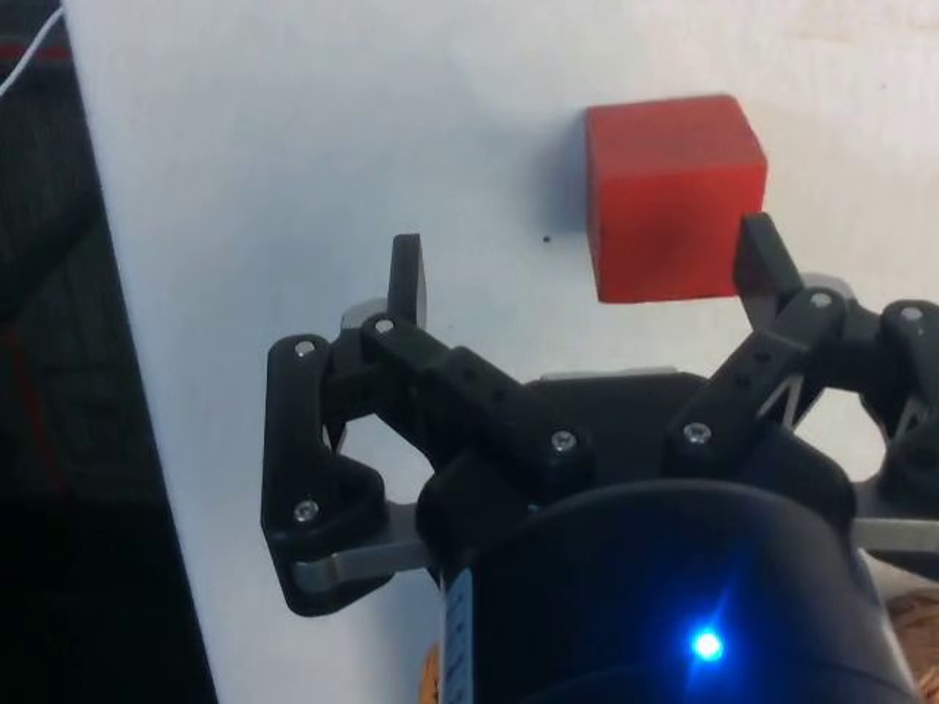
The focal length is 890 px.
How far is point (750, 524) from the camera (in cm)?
11.7
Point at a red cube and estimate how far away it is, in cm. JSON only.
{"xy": [677, 167], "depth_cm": 26.1}
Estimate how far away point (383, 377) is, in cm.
18.1
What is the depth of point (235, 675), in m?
0.509
